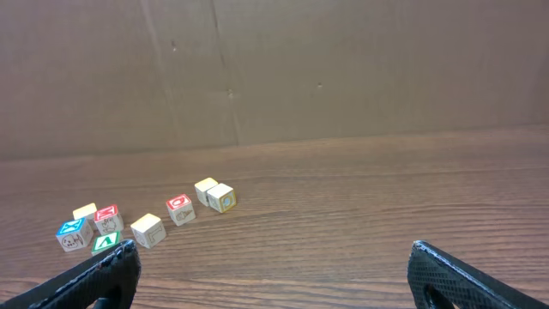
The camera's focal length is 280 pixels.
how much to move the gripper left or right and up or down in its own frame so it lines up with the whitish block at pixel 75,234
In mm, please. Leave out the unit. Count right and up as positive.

-271, -187

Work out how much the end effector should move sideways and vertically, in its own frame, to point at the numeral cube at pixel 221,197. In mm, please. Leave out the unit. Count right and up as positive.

-76, -160

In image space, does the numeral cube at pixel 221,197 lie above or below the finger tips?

above

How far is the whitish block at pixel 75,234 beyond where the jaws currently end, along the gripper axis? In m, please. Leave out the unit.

0.223

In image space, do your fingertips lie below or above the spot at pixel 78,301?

above

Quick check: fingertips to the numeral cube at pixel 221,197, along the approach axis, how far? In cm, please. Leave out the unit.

27.5

